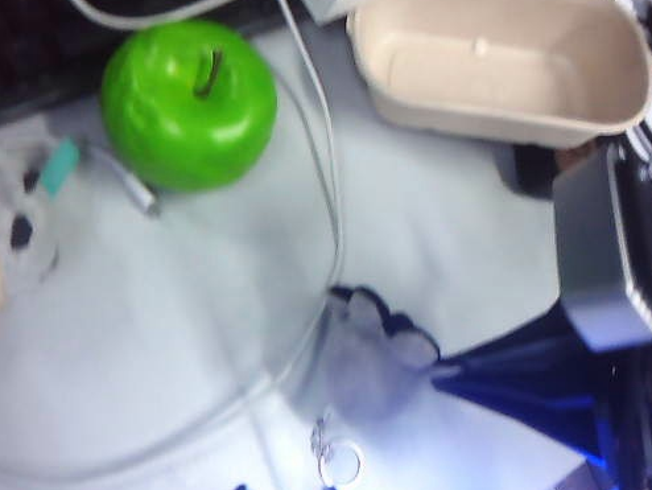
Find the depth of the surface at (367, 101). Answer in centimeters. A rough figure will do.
40 cm
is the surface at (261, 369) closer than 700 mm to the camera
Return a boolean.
true
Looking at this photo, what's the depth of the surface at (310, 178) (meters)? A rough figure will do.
0.36 m
